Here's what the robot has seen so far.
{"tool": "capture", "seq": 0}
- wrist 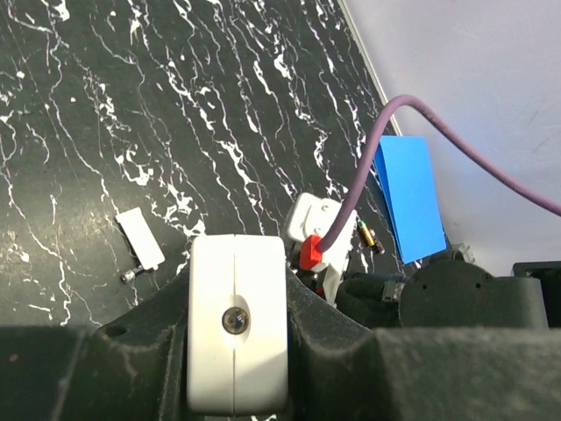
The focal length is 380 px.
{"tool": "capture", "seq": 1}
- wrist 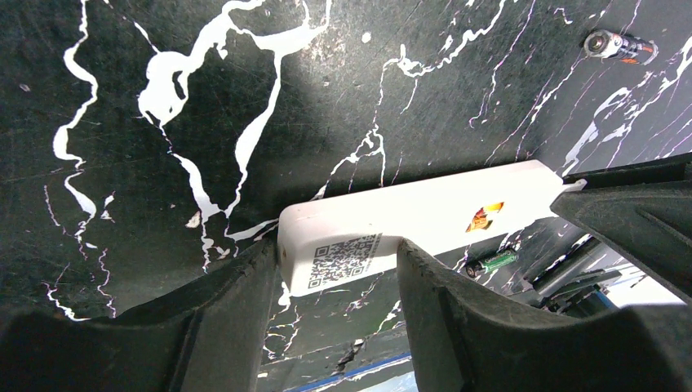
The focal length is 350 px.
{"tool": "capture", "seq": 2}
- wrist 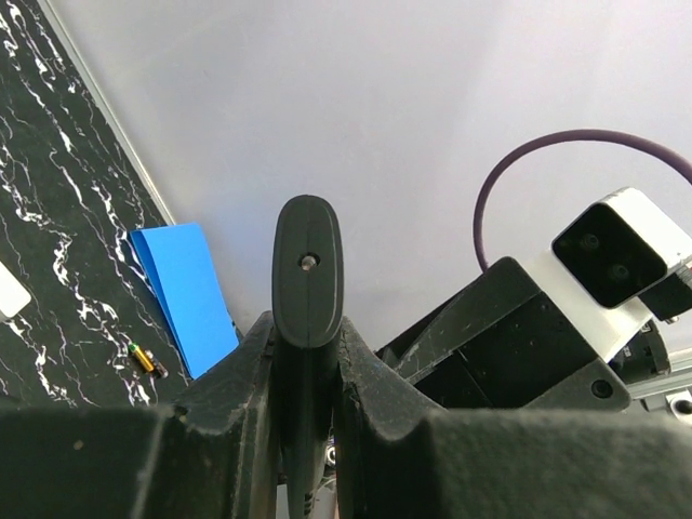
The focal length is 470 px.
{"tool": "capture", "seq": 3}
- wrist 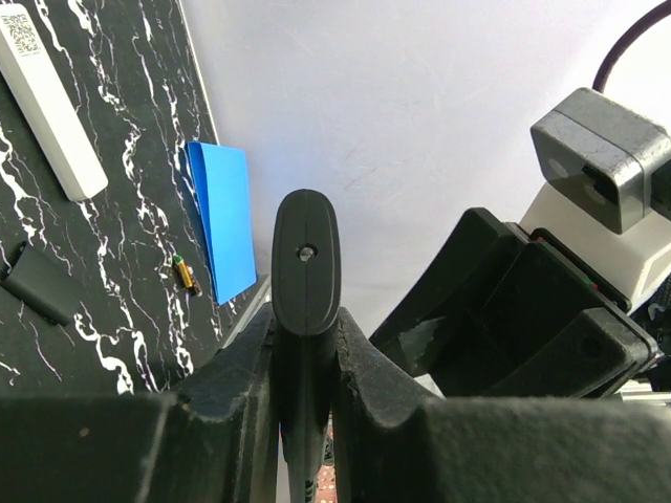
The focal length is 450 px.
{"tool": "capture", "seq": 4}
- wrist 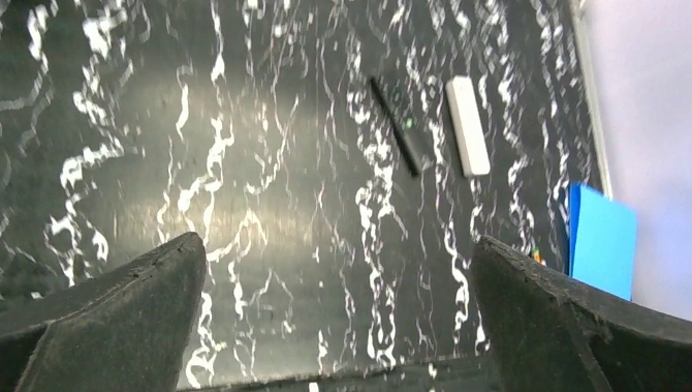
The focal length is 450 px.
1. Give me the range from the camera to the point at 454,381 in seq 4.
23.0 in.
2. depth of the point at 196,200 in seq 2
31.3 in.
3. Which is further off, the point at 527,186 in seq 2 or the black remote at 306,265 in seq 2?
The point at 527,186 in seq 2.
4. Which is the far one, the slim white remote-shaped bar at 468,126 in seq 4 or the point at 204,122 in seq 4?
The slim white remote-shaped bar at 468,126 in seq 4.
